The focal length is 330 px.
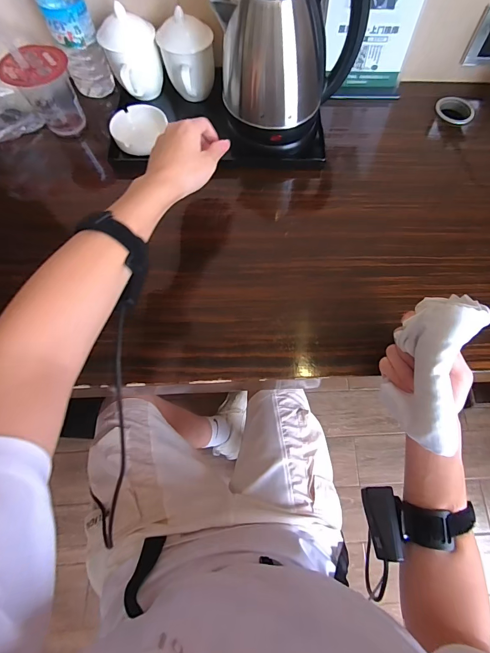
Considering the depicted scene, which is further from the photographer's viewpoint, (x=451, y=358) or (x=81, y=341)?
(x=81, y=341)

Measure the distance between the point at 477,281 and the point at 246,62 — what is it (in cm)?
42.8

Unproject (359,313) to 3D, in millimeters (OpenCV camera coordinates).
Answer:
(154, -17, 419)

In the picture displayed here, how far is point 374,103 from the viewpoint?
1.918 feet

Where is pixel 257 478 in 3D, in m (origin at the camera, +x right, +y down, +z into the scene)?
(0.029, 0.268, 0.599)

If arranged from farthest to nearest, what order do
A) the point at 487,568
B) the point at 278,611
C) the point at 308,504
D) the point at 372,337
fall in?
the point at 487,568
the point at 308,504
the point at 372,337
the point at 278,611

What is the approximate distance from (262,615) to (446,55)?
828 millimetres

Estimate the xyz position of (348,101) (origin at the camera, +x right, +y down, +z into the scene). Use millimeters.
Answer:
(200, -425, 593)

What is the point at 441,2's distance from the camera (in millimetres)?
472

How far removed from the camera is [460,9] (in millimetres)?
472

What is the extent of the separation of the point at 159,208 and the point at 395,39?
0.484 m

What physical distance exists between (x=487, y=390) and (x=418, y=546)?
0.932m

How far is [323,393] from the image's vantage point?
3.751 feet

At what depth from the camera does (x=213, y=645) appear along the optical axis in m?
0.246

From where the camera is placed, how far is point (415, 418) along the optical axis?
0.298 metres

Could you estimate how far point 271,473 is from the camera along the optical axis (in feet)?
1.935

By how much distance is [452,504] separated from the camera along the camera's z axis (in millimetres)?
330

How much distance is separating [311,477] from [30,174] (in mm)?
724

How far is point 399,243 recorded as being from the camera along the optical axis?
1.477ft

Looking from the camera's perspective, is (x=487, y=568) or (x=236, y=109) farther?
(x=487, y=568)

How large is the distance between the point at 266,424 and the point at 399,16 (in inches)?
27.60

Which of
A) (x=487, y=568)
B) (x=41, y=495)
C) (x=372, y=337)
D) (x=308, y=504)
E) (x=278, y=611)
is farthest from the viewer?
(x=487, y=568)
